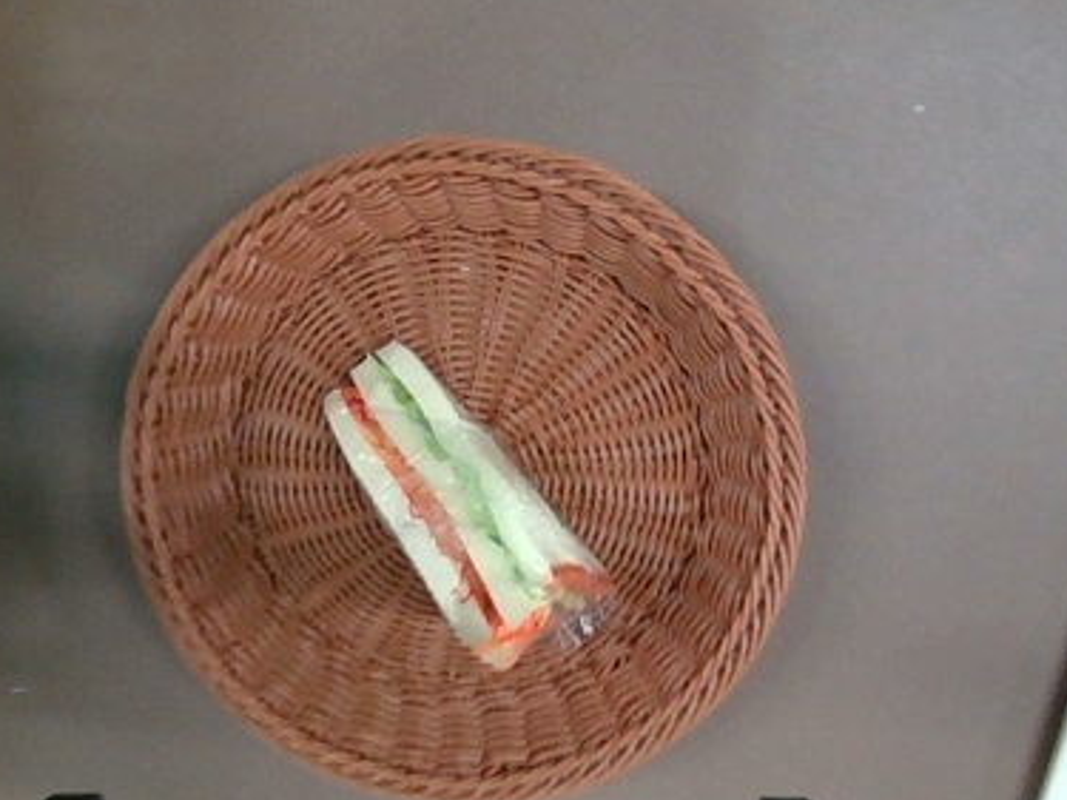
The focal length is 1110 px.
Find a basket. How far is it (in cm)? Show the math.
Location: (581, 317)
Opposite edges: (123, 469), (803, 469)
Apparent size = 803 − 123 = 680 px
Real size ≈ 29.0 cm
Depth = focal length × real size / apparent size = 1110 × 29.0 / 680 = 47.3 cm
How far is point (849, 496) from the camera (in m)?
0.517
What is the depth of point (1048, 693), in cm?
53.2
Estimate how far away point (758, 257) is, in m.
0.495
